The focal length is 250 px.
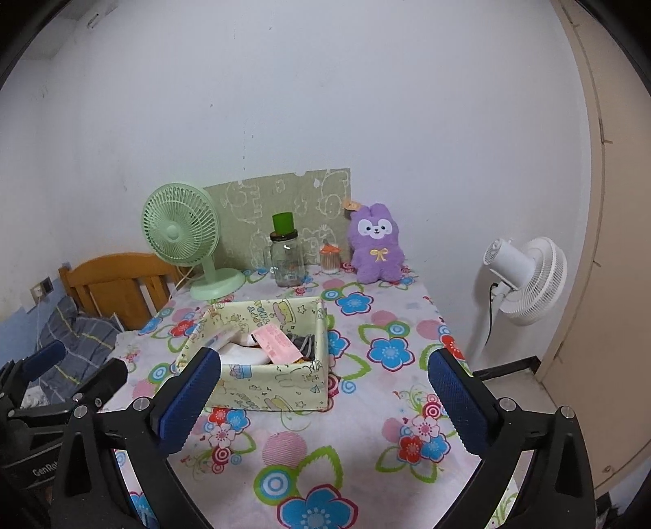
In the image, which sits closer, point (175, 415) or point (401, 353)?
point (175, 415)

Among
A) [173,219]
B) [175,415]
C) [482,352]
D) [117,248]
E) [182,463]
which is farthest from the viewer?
[482,352]

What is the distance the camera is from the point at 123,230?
0.72m

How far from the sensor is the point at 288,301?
15.78 inches

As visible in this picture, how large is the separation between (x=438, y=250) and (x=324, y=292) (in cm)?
40.6

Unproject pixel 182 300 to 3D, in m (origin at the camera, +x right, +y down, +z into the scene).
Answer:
(-0.399, 0.062, 0.631)

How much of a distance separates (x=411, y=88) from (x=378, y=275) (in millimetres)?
546

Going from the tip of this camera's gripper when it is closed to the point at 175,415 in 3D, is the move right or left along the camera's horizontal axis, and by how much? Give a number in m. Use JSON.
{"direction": "left", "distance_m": 0.051}

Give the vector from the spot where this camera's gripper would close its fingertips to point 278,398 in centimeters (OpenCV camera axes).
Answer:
(-5.9, 11.6, 16.2)

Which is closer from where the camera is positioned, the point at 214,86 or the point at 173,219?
the point at 173,219

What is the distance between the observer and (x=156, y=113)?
0.55 metres

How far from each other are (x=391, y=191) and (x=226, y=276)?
53.7 centimetres

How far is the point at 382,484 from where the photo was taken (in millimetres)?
204

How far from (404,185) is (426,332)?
43.4 cm

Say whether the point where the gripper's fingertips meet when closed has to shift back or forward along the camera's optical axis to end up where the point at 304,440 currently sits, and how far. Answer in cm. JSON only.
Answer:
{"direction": "forward", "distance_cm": 14.1}

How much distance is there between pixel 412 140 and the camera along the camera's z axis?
0.60m

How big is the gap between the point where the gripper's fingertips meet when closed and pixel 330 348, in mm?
312

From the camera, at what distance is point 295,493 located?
203 mm

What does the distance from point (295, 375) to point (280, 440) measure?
10.0 centimetres

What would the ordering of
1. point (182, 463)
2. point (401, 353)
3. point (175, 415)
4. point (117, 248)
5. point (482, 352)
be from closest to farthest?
point (175, 415)
point (182, 463)
point (401, 353)
point (117, 248)
point (482, 352)

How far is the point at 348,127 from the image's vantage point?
594 mm

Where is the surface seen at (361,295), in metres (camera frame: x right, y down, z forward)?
(0.087, 0.039, 0.581)

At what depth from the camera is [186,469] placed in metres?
0.22

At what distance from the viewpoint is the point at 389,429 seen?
0.889ft

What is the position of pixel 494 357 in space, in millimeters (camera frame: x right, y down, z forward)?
(827, 378, 962)

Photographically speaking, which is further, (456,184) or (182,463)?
(456,184)

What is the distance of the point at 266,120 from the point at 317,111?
14.2cm
